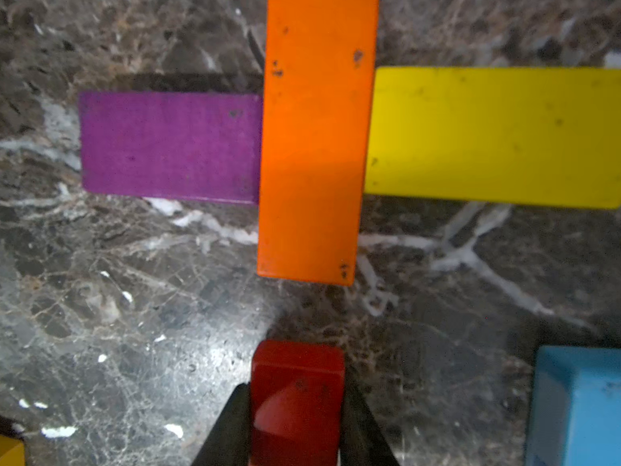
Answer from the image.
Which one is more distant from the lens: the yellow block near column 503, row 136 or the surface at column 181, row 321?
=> surface at column 181, row 321
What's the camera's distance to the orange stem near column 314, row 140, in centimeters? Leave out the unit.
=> 7.4
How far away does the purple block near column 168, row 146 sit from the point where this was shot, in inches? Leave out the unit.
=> 3.1
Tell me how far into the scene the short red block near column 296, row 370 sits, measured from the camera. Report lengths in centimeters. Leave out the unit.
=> 8.3
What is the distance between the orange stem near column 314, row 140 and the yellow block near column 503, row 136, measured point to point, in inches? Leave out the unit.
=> 1.8
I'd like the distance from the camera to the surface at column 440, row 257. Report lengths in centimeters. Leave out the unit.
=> 8.9
